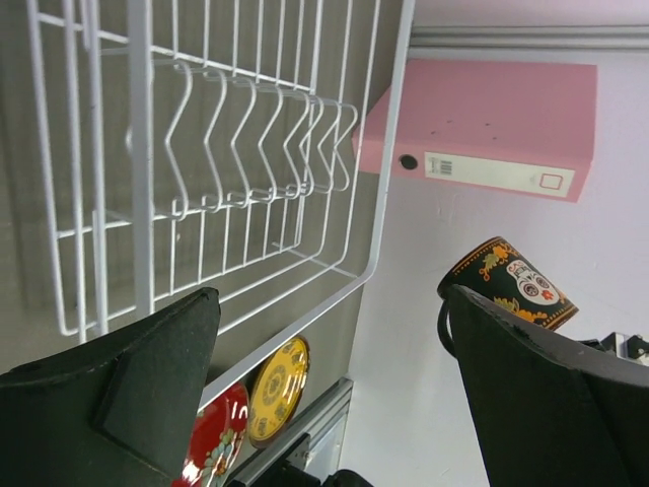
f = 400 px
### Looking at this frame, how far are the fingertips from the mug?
0.312 m

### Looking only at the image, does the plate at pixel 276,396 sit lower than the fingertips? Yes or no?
yes

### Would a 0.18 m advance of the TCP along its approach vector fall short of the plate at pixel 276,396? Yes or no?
no

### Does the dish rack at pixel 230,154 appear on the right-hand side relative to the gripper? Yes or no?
no

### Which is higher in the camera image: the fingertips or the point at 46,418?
the fingertips

